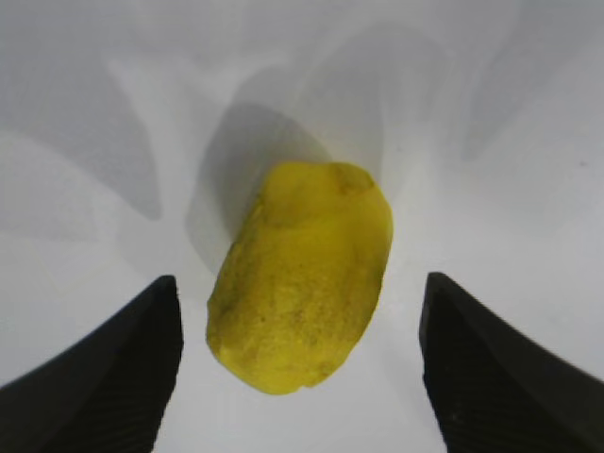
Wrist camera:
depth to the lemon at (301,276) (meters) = 0.115
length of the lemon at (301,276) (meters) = 0.068
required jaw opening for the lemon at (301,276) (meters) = 0.044
